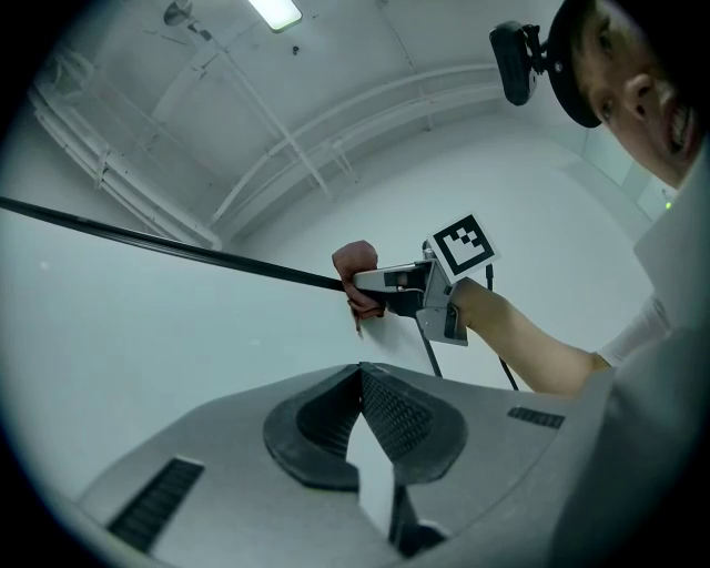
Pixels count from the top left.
camera-to-pixel x=422, y=271 distance	21.5cm
pixel x=503, y=219 z distance from camera	69.0cm
pixel x=343, y=180 vs pixel x=393, y=184 depth delta	37.7cm
